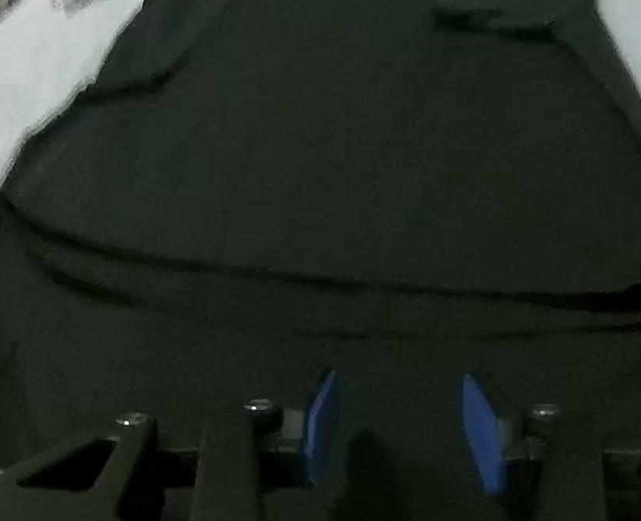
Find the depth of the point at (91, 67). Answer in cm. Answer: The point at (91, 67) sits about 45.1 centimetres away.
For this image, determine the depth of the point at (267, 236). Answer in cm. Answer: The camera is 24.8 centimetres from the point at (267, 236).
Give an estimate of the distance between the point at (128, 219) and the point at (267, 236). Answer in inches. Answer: That's roughly 3.5 inches.
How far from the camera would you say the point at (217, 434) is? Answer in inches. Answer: About 3.5 inches.
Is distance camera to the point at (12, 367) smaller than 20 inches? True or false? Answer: True.
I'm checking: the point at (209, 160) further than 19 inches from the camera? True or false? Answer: False.
